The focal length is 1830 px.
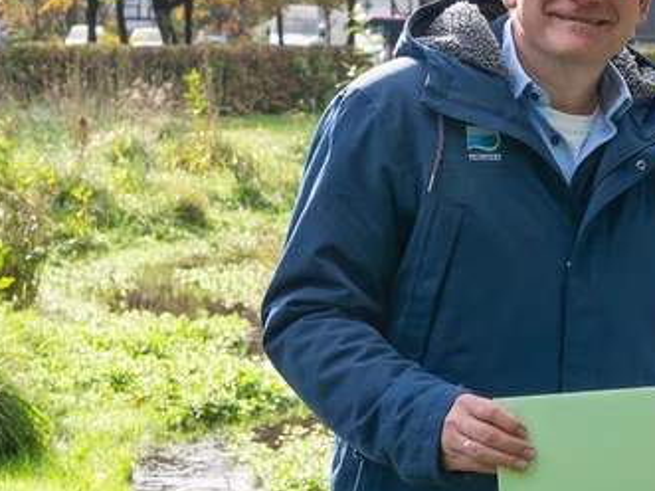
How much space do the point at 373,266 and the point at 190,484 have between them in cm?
617

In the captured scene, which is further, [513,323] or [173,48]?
[173,48]

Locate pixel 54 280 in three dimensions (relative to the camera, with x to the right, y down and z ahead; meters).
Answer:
(-2.02, 0.26, 14.06)

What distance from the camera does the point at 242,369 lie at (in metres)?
11.2

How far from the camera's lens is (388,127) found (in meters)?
2.93

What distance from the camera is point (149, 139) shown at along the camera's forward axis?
20.6 metres

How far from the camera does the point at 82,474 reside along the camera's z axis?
8.82 meters

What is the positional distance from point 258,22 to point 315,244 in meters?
65.9

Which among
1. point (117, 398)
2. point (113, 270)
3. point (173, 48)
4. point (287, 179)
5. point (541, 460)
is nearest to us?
point (541, 460)

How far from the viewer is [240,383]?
10.9 meters

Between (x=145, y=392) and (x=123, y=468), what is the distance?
1.60m

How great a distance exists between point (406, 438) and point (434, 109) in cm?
57

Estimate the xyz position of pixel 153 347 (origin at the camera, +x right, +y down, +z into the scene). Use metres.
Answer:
(-1.09, 0.65, 11.84)

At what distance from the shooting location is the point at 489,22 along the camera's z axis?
10.5 feet

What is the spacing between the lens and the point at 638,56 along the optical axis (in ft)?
10.9

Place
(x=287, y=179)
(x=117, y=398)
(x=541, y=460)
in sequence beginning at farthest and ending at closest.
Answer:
(x=287, y=179) → (x=117, y=398) → (x=541, y=460)

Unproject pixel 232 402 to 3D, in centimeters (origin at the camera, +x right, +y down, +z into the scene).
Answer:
(-53, 89, 1052)

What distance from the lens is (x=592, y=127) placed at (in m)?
3.10

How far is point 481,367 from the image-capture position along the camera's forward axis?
292cm

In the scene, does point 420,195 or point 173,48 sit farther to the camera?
point 173,48

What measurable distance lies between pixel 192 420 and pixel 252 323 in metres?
2.87

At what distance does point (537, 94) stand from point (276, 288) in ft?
1.80
